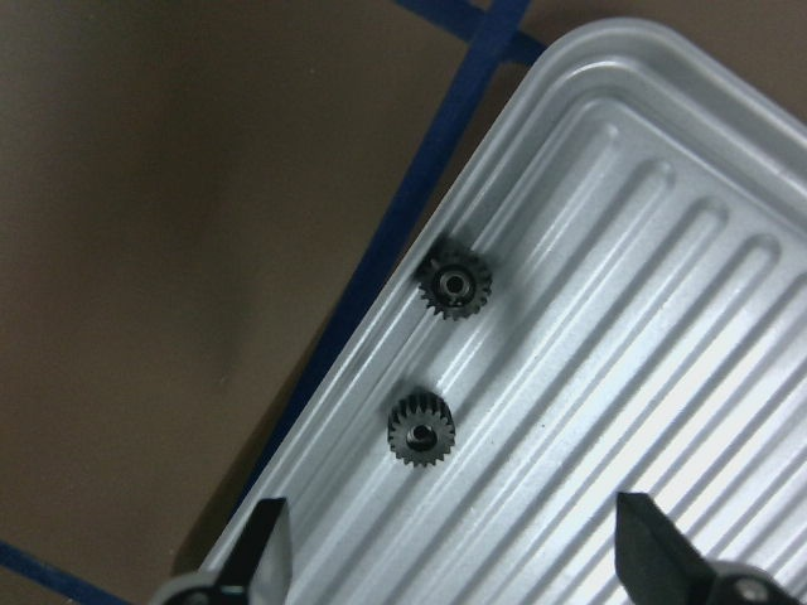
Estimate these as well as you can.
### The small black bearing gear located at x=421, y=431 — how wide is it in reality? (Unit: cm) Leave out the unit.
2.1

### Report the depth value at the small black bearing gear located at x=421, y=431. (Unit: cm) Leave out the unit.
18.9

